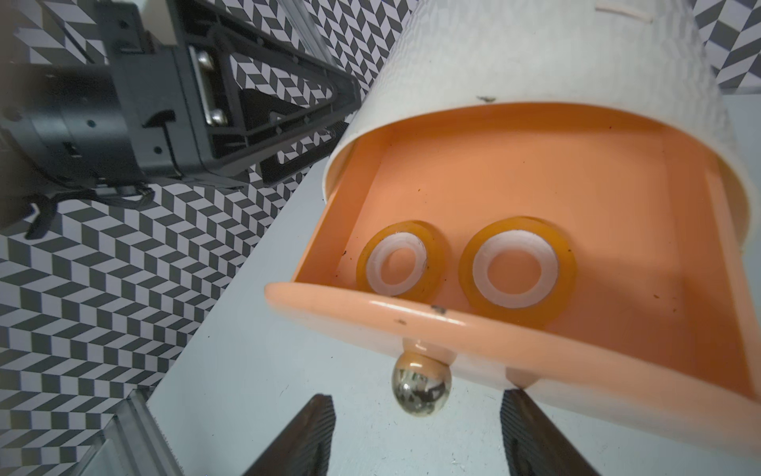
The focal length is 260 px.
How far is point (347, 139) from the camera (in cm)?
12.9
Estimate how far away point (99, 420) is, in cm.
45.8
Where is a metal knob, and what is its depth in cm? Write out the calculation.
Pixel: (421, 379)
Edge pixels: (392, 376), (447, 396)
Span in the image = sqrt((447 - 392)**2 + (396 - 376)**2) = 59 px
Real span ~ 1.9 cm
Depth = focal length * real span / span in the image = 260 * 1.9 / 59 = 8.4 cm
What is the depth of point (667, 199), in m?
0.119
